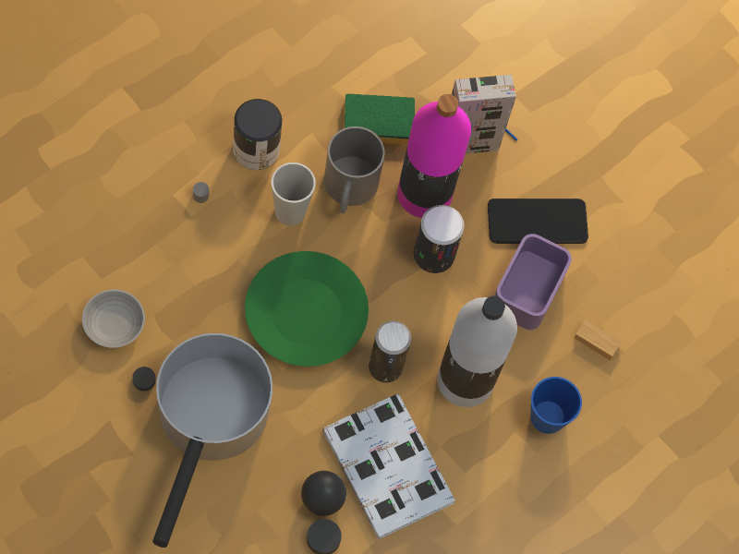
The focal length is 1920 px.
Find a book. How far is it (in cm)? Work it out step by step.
Pixel: (388, 465)
Edge pixels: (360, 410), (416, 520)
Size in pixels = sqrt((416 - 360)^2 + (520 - 410)^2) = 123 px
Physical size: about 18.6 cm
Depth = focal length * physical size / size in pixels = 1920 * 18.6 / 123 = 290.3 cm
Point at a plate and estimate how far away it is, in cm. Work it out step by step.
Pixel: (307, 308)
Edge pixels: (245, 308), (368, 308)
Size in pixels = 368 - 245 = 123 px
Physical size: about 18.9 cm
Depth = focal length * physical size / size in pixels = 1920 * 18.9 / 123 = 295.0 cm
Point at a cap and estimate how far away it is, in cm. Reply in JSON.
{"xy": [143, 379], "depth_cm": 289.7}
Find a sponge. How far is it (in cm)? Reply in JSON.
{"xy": [381, 115], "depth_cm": 308.1}
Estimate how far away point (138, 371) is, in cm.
290.1
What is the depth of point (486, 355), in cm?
272.4
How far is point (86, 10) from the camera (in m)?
3.14
